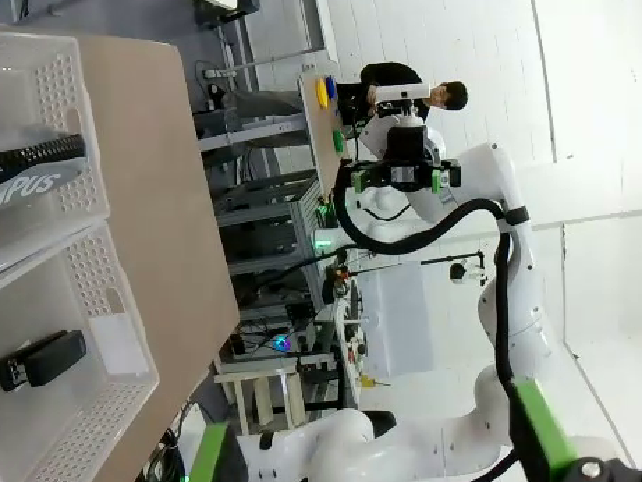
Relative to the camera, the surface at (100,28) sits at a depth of 210.7 centimetres.
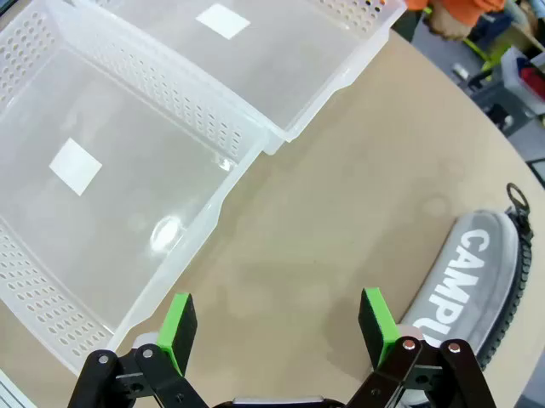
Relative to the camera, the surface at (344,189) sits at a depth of 28.2 centimetres.
